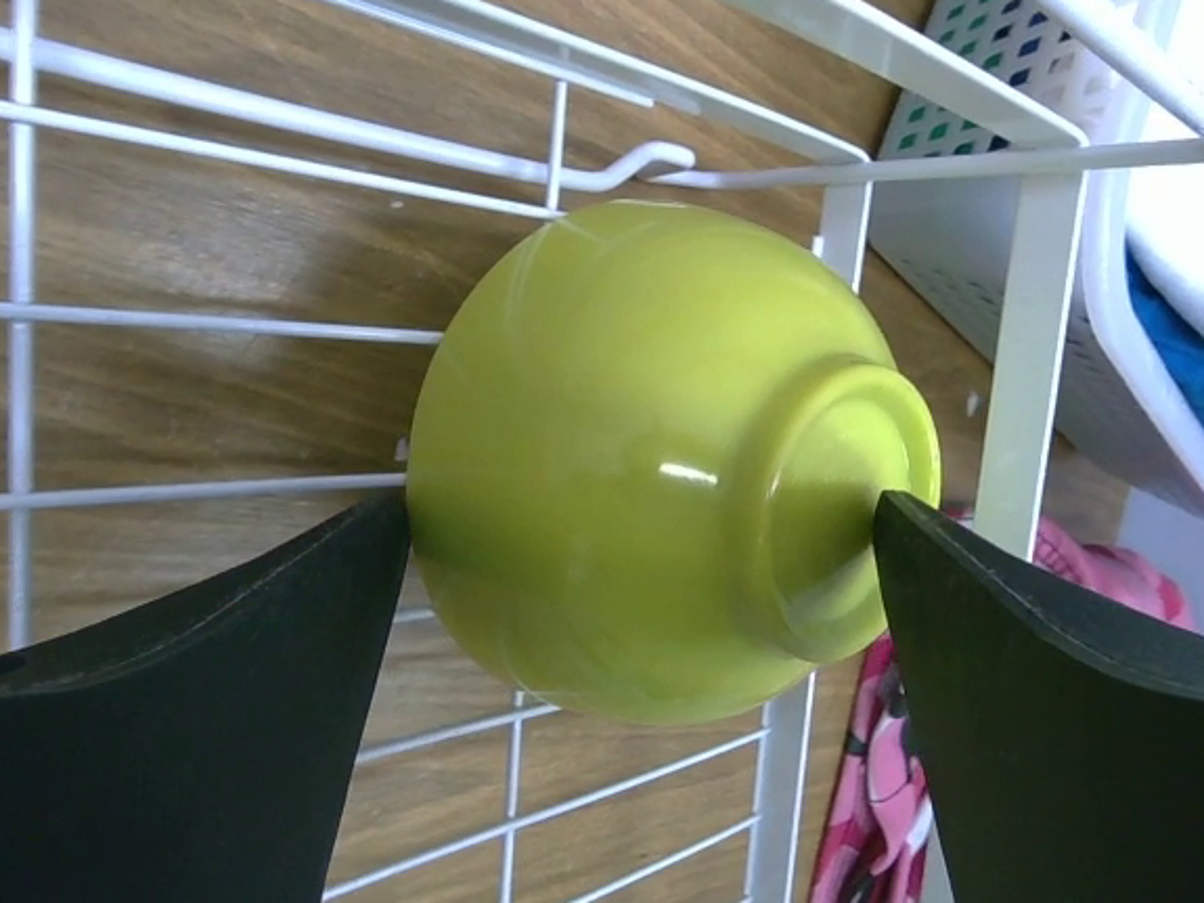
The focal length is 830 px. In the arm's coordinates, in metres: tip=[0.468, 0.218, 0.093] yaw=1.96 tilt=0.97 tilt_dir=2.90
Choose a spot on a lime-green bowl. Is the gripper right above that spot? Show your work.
Lime-green bowl: pixel (666, 422)
Where the gripper would land: (635, 513)
Offset right in the picture ≈ -0.011 m (measured parallel to the ground, though from here the point appears right of the landing spot)
Offset up in the picture ≈ 0.021 m
Picture right, in the arm's axes = (cos(yaw), sin(yaw)) = (cos(1.96), sin(1.96)) = (-0.379, 0.925)
Picture up, in the arm's axes = (-sin(yaw), cos(yaw)) = (-0.925, -0.379)
Move = offset right * picture right + offset up * picture up = -0.011 * (-0.379, 0.925) + 0.021 * (-0.925, -0.379) = (-0.015, -0.018) m
Target = tip + move = (0.468, 0.218) + (-0.015, -0.018) = (0.453, 0.200) m
Distance to move = sqrt((-0.015)^2 + (-0.018)^2) = 0.023 m
Lined up (within 0.02 m)? 0.023 >= 0.02, so no
